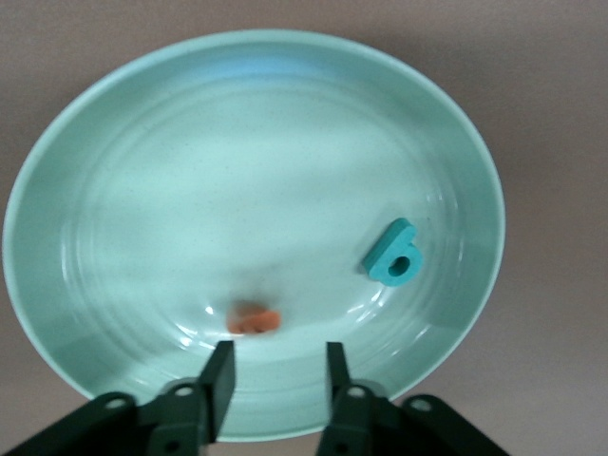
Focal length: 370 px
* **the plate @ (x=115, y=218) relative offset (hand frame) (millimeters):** 65 to the left / 66 up / 10 back
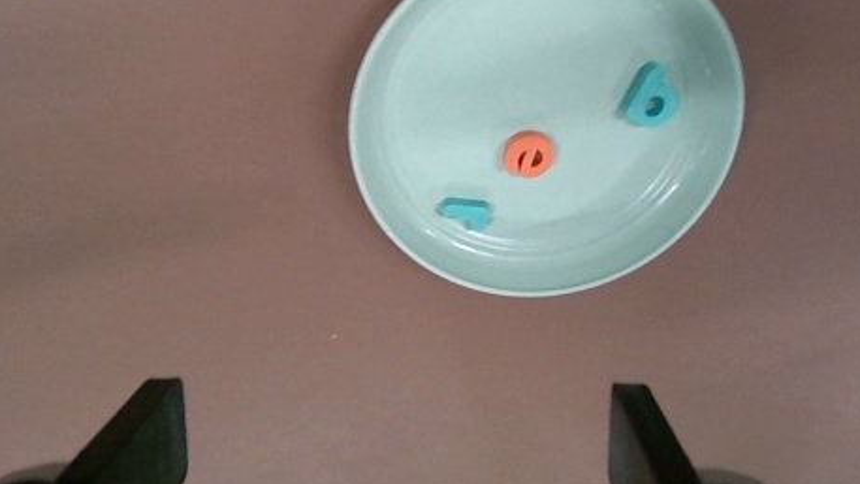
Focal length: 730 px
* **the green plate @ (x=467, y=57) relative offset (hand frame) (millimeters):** 20 to the right / 74 up / 212 forward
